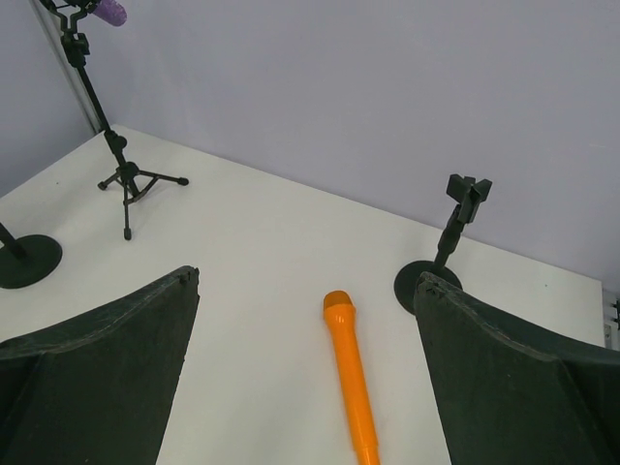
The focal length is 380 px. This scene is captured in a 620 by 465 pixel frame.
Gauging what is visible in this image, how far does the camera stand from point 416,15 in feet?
1.62

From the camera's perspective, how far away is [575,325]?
0.58 metres

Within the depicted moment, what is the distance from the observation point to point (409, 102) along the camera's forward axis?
0.58 m

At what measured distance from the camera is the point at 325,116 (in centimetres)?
66.1

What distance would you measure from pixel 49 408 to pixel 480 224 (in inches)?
27.31

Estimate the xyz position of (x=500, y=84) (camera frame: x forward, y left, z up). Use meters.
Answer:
(0.503, -0.253, 0.197)

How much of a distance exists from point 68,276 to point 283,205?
1.287 ft

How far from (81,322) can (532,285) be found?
685mm

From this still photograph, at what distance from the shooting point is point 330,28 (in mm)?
553

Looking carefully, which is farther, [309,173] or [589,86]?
[309,173]

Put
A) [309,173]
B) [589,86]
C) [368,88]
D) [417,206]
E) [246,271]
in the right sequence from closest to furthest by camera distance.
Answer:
1. [589,86]
2. [368,88]
3. [246,271]
4. [417,206]
5. [309,173]

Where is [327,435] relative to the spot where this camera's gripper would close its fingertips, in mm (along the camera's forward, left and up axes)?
(322, -23, -236)

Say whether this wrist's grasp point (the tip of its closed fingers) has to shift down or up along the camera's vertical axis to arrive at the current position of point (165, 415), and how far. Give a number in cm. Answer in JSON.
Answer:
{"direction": "down", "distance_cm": 3.9}

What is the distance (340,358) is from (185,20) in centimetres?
61.4

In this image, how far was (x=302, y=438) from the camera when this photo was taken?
0.47 metres

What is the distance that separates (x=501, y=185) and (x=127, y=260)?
63.5 cm

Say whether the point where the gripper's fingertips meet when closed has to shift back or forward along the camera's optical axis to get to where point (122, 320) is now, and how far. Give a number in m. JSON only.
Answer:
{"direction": "back", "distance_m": 0.058}

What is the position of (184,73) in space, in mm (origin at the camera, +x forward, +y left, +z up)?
(734, 247, 309)

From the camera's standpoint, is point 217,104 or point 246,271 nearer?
point 246,271

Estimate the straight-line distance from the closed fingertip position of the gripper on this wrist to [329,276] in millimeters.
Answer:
490

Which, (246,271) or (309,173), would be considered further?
(309,173)

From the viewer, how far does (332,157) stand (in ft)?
2.34

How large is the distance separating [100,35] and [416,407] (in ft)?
2.92

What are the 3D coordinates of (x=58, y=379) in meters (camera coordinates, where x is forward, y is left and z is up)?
(0.068, 0.046, -0.027)

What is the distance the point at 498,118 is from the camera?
534 mm

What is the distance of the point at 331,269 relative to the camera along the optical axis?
2.114 ft

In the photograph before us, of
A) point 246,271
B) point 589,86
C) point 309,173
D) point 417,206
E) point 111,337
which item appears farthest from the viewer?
point 309,173
